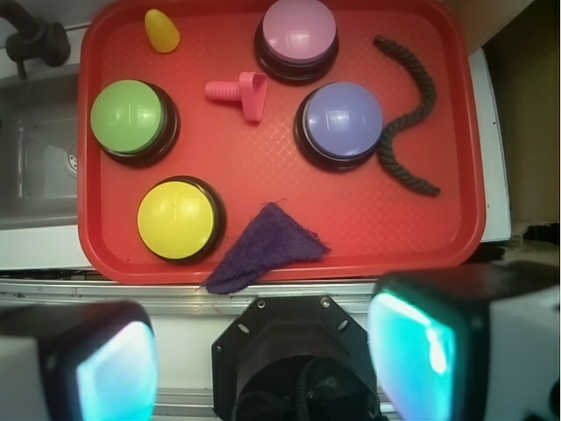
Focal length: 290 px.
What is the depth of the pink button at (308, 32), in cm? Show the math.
Real span ≈ 7.0 cm
Edge pixels: (262, 32), (336, 32)
Span in the image = 336 − 262 = 74 px
Distance = focal length × real span / span in the image = 290 × 7.0 / 74 = 27.4 cm
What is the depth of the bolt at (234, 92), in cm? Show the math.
Real span ≈ 6.0 cm
Edge pixels: (205, 87), (265, 99)
Span in the image = √((265 − 205)² + (99 − 87)²) = 61 px
Distance = focal length × real span / span in the image = 290 × 6.0 / 61 = 28.5 cm
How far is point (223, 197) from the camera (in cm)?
29.3
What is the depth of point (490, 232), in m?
0.300
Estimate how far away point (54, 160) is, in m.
0.300
